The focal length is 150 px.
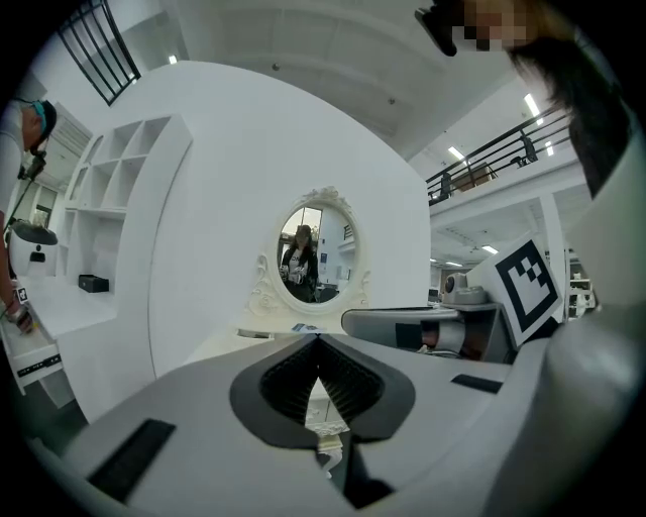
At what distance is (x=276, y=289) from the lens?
2.363 ft

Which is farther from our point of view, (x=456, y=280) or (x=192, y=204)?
(x=192, y=204)

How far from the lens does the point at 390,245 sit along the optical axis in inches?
37.35

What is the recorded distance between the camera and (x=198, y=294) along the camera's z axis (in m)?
0.678

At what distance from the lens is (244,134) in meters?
0.793

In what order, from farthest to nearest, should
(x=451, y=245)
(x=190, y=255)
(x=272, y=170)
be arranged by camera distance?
(x=451, y=245) > (x=272, y=170) > (x=190, y=255)

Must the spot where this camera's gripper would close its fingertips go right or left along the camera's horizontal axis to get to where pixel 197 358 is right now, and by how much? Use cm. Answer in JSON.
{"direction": "left", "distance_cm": 43.3}

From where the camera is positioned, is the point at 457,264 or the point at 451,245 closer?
the point at 451,245

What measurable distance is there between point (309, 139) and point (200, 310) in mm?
1258

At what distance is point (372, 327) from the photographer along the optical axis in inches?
4.98

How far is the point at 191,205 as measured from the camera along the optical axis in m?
0.697

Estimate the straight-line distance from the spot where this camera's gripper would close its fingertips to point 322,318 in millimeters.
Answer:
709

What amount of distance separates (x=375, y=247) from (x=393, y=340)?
83.8 cm

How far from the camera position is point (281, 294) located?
723 millimetres

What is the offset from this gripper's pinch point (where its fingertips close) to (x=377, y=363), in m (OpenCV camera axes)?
(0.019, -0.002, -0.047)

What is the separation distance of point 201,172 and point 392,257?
1.334 metres

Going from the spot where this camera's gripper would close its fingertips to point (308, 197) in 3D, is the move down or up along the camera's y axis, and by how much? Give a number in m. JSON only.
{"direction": "up", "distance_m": 0.382}

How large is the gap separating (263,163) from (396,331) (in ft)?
3.390

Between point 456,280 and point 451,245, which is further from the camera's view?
point 451,245

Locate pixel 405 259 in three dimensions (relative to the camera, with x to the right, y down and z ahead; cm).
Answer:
(58.5, 0.7, 97.1)

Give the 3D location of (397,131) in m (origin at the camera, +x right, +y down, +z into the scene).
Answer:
(2.433, -4.017, 3.696)

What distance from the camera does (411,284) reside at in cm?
96.5

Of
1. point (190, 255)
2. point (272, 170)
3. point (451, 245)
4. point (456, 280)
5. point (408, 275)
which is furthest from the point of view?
point (451, 245)

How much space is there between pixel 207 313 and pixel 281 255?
1.694 ft

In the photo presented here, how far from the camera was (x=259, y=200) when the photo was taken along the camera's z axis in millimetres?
791

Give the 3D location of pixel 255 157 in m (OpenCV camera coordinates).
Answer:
(-0.402, -0.629, 0.801)

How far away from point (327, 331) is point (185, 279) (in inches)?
31.56
